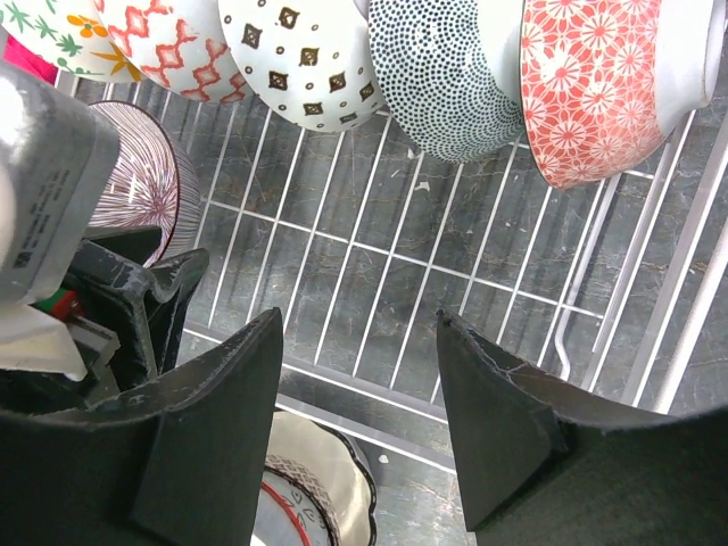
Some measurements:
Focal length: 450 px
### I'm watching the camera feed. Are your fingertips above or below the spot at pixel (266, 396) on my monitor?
Above.

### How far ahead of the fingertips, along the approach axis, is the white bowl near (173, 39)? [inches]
6.2 in.

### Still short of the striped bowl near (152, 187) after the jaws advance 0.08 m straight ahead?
Yes.

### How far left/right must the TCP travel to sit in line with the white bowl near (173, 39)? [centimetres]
9.6 cm to the left.

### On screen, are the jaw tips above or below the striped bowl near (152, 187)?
Below.

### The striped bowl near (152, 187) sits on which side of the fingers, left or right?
Left.

